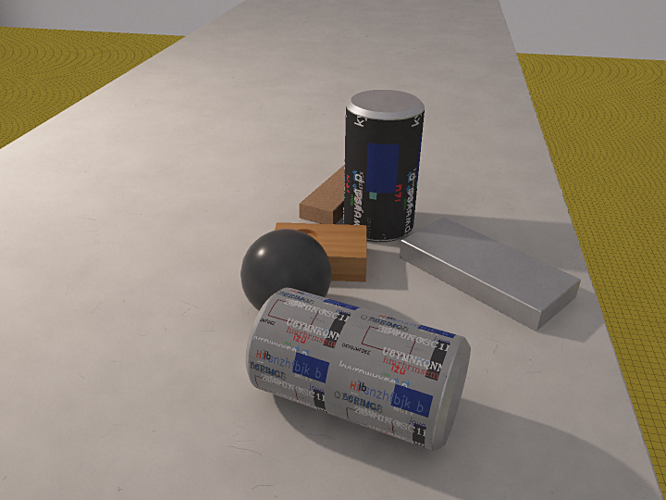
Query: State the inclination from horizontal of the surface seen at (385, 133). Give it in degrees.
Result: 90°.
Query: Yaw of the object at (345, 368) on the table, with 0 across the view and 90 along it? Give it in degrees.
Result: 24°.
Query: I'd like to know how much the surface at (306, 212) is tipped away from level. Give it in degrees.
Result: 90°.
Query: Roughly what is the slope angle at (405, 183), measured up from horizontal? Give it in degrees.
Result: 90°.
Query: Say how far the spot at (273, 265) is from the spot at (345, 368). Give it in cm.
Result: 10.6cm.
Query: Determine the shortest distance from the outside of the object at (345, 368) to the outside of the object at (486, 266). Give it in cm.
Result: 9.3cm.
